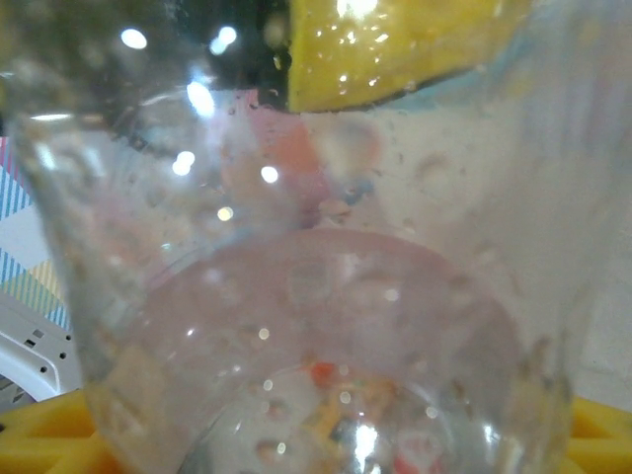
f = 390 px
Let me know the depth of the point at column 570, row 434. In millimeters, please. Roughly is fine. Leave out the unit.
70
Is the point at column 55, row 307 less than 900mm out from the lens? Answer yes or no.
Yes.
how far is the point at column 574, row 346 from the point at column 570, row 434 in real life
In millimeters, please. Roughly is fine. Leave out the unit.
383
How far away does the point at column 75, row 405 sit from the point where this was shot (millimeters)? Roughly is fine. Leave out the unit.
70
What is the Euclidean distance between the point at column 41, row 359 and the point at column 603, row 332 (millimeters)? Roughly is fine. Leave out the unit.
549
How much more distant from the viewpoint is the point at column 41, row 359 than the point at column 86, row 455 (millimeters)? Roughly is fine. Leave out the unit.
310
Where along the depth axis is the point at column 574, row 346, counting from the camera (millimeters)? Roughly is fine. Leave out the unit.
380
What is the depth value of the point at column 603, row 332 (millimeters)? Roughly is fine. Leave out the unit.
383
